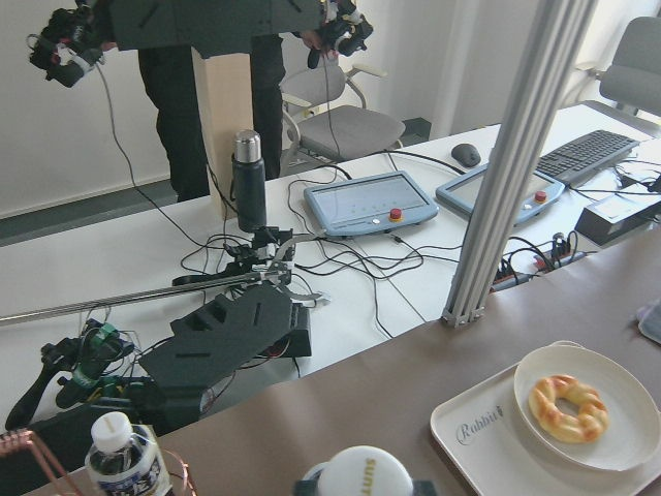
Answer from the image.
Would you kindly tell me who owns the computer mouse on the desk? I can't tell from the photo.
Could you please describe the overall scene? This looks like a robotics workspace, with black robotic equipment and many loose cables on and around white desks. A brown table in the foreground holds a light tray and a plate with a ring-shaped bread on it. Office chairs, a keyboard and a person in dark clothing are visible further back.
Which one is closer to the lens, point (143, 235) or point (459, 375), in this image? Point (459, 375).
How far away does point (6, 143) sit from the point where this was shot? (in cm) 200 cm.
Let me know the depth of the cream tray located at (481, 429). (in cm) 67 cm.
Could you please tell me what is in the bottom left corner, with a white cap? A clear plastic bottle
which one closer to camera, the like bottle located at (129, 460) or point (441, 296)? The like bottle located at (129, 460).
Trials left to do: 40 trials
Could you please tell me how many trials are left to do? 40 trials
